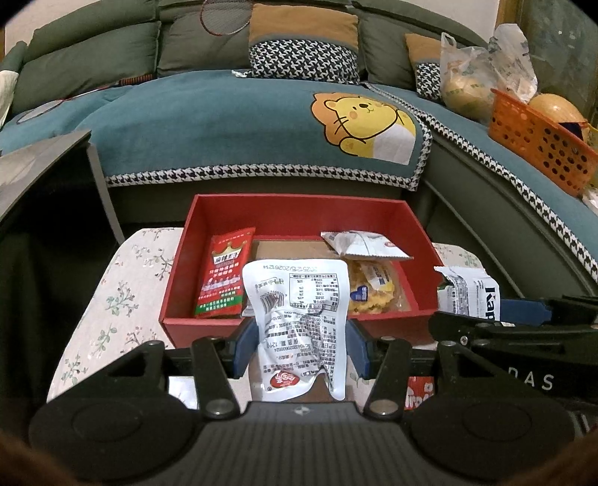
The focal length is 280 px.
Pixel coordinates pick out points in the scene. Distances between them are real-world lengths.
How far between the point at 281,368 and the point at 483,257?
0.492 metres

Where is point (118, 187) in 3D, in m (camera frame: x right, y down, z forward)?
(-0.375, -0.147, 0.470)

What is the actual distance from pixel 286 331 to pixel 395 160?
513 millimetres

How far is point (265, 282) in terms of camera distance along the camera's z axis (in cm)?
16.1

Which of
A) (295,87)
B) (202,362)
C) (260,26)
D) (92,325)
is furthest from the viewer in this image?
(260,26)

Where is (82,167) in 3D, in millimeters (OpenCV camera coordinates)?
(-399, -168, 372)

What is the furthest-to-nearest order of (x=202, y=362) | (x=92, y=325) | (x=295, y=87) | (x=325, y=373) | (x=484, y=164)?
(x=295, y=87) > (x=484, y=164) > (x=92, y=325) > (x=325, y=373) > (x=202, y=362)

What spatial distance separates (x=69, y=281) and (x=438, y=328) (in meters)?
0.580

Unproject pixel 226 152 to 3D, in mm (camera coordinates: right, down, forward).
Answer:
(-137, -196, 473)

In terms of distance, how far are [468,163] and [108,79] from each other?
47.49 inches

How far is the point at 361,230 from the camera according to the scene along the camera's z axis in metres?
0.392

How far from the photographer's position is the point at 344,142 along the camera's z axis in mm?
503

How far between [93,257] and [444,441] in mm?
620

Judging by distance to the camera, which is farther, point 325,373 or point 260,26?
point 260,26

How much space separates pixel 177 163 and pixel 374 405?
51.3cm

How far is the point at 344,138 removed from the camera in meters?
0.497

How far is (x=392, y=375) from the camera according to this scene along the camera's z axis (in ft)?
0.244

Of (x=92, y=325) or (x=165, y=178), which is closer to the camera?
(x=92, y=325)

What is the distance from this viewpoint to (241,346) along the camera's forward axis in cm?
11.3

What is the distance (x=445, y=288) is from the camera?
0.515 feet

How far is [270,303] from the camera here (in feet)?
0.509

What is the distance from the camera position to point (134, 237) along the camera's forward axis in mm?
362

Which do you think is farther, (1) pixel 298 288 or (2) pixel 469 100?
(2) pixel 469 100
